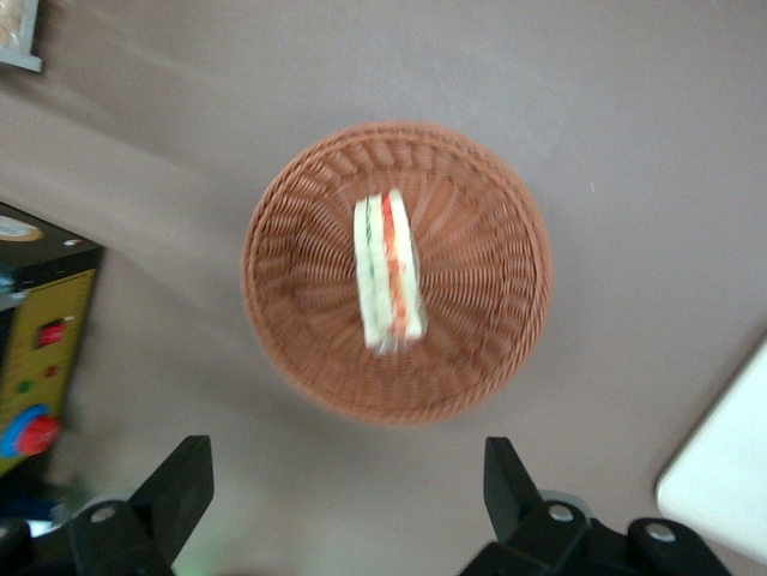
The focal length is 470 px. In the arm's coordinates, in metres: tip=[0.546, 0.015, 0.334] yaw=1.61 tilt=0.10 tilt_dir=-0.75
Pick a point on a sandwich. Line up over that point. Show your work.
Sandwich: at (388, 274)
Going straight down, the gripper lands at: (389, 293)
Error right in the picture ≈ -0.001 m
Error up in the picture ≈ 0.013 m
Picture right, in the arm's axes = (cos(yaw), sin(yaw)) = (cos(1.61), sin(1.61)) = (-0.039, 0.999)
Picture up, in the arm's axes = (-sin(yaw), cos(yaw)) = (-0.999, -0.039)
Move = error right × picture right + error up × picture up = -0.001 × (-0.039, 0.999) + 0.013 × (-0.999, -0.039) = (-0.013, -0.002) m
New position = tip + move = (0.546, 0.015) + (-0.013, -0.002) = (0.533, 0.013) m
Length of the move = √((-0.013)² + (-0.002)²) = 0.013 m
Already lined up (within 0.02 m)? 0.013 < 0.02, so yes
